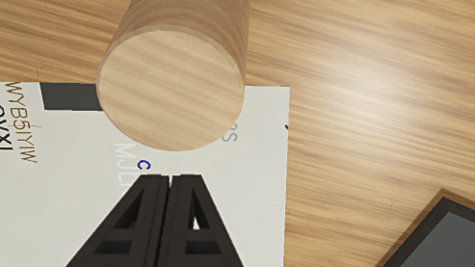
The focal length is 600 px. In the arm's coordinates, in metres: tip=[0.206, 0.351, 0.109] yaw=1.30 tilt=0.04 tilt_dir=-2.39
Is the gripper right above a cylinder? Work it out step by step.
Cylinder: at (179, 54)
Where the gripper would land: (191, 101)
Gap right in the picture ≈ -0.003 m
Gap up in the picture ≈ 0.015 m
Picture right, in the arm's axes = (cos(yaw), sin(yaw)) = (cos(1.30), sin(1.30)) = (0.267, 0.964)
Picture up, in the arm's axes = (-sin(yaw), cos(yaw)) = (-0.964, 0.267)
Move = gap right × picture right + gap up × picture up = -0.003 × (0.267, 0.964) + 0.015 × (-0.964, 0.267) = (-0.015, 0.001) m
Target = tip + move = (0.206, 0.351) + (-0.015, 0.001) = (0.191, 0.352) m
Distance to move = √((-0.015)² + 0.001²) = 0.015 m
Lined up (within 0.02 m)? 0.015 < 0.02, so yes
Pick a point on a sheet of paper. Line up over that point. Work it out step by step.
Sheet of paper: at (71, 170)
Where the gripper would land: (191, 101)
Gap right in the picture ≈ -0.062 m
Gap up in the picture ≈ -0.073 m
Picture right, in the arm's axes = (cos(yaw), sin(yaw)) = (cos(1.30), sin(1.30)) = (0.267, 0.964)
Picture up, in the arm's axes = (-sin(yaw), cos(yaw)) = (-0.964, 0.267)
Move = gap right × picture right + gap up × picture up = -0.062 × (0.267, 0.964) + (-0.073) × (-0.964, 0.267) = (0.054, -0.079) m
Target = tip + move = (0.206, 0.351) + (0.054, -0.079) = (0.260, 0.272) m
Distance to move = √(0.054² + (-0.079)²) = 0.096 m
Lined up to begin with (within 0.02 m)? 0.096 ≥ 0.02, so no
